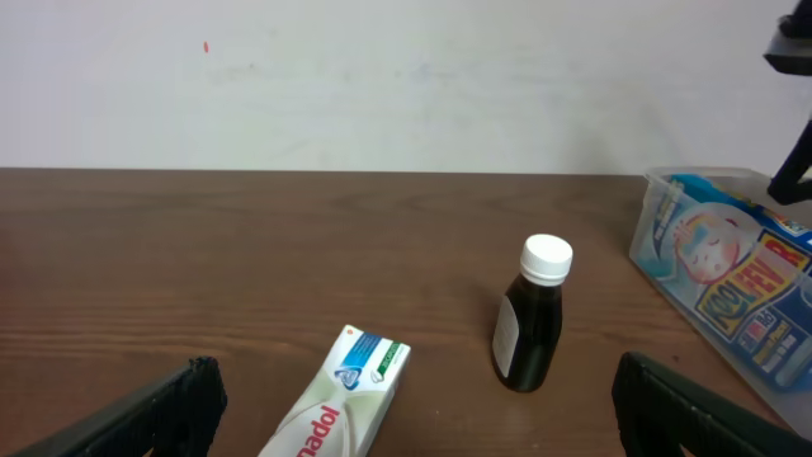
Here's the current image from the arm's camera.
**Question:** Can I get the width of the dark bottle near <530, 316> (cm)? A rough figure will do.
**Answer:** Approximately 4 cm.

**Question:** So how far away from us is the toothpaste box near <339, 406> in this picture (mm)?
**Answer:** Estimated at 244 mm.

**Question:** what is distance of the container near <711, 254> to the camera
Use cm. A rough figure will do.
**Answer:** That's 33 cm.

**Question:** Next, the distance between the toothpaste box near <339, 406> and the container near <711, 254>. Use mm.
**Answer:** About 313 mm.

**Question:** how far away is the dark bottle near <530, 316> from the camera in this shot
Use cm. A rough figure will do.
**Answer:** Looks like 27 cm.

